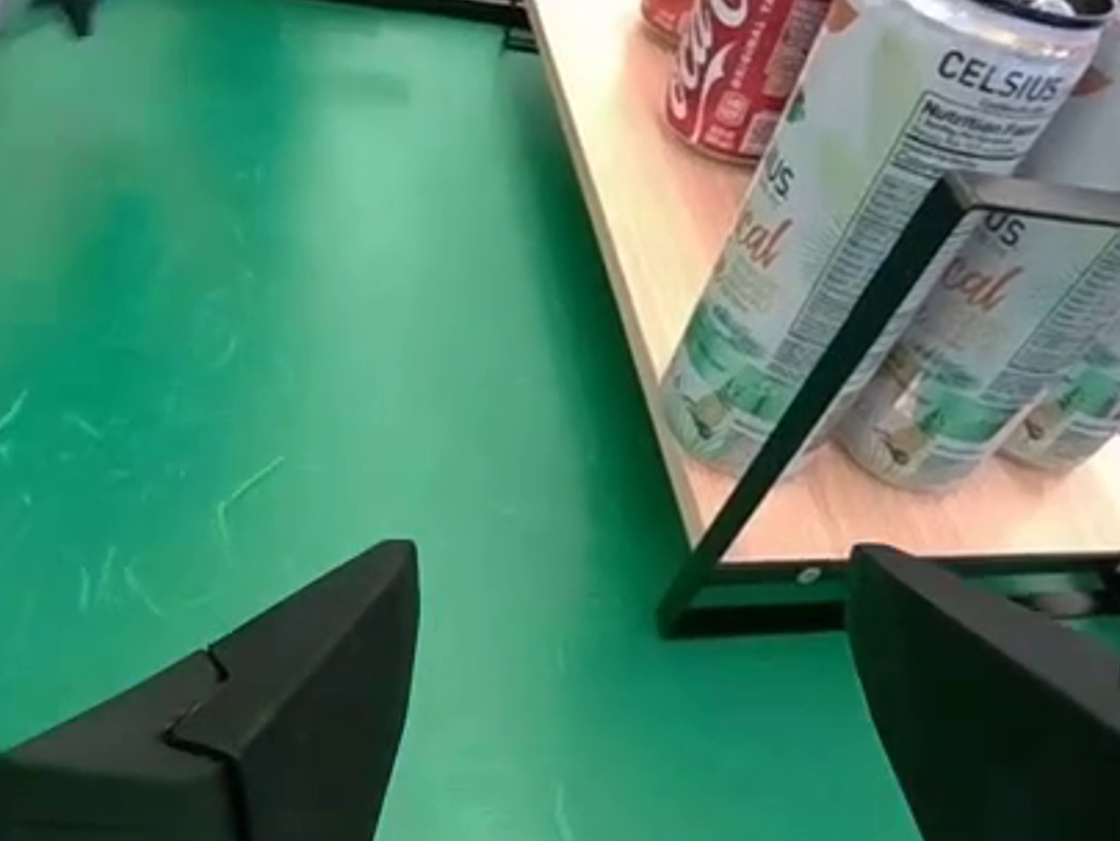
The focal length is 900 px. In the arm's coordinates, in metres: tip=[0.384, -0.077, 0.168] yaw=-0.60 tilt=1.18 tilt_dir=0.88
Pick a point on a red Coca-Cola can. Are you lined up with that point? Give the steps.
Red Coca-Cola can: at (723, 100)
Going straight down, the gripper lands: below the picture
Error right in the picture ≈ 0.082 m
Error up in the picture ≈ 0.323 m
Picture right, in the arm's axes = (cos(yaw), sin(yaw)) = (cos(-0.60), sin(-0.60)) = (0.825, -0.565)
Picture up, in the arm's axes = (-sin(yaw), cos(yaw)) = (0.565, 0.825)
Move = error right × picture right + error up × picture up = 0.082 × (0.825, -0.565) + 0.323 × (0.565, 0.825) = (0.250, 0.220) m
New position = tip + move = (0.384, -0.077) + (0.250, 0.220) = (0.634, 0.143) m
Distance to move = √(0.250² + 0.220²) = 0.333 m
Lined up (within 0.02 m)? 0.333 ≥ 0.02, so no
